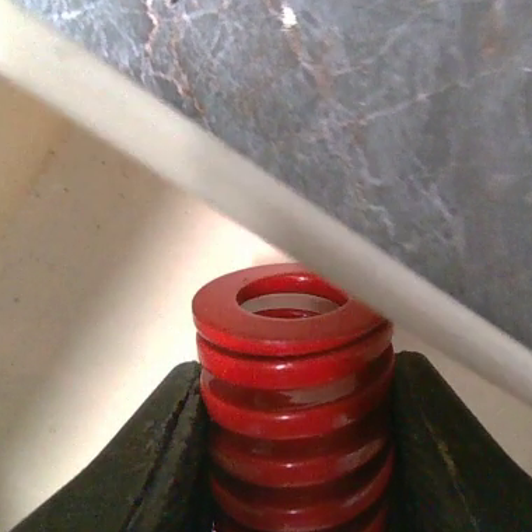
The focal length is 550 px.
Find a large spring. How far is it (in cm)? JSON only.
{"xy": [296, 359], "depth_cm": 7.2}
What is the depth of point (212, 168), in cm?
10.1
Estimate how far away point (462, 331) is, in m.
0.119
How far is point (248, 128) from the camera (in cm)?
10.1
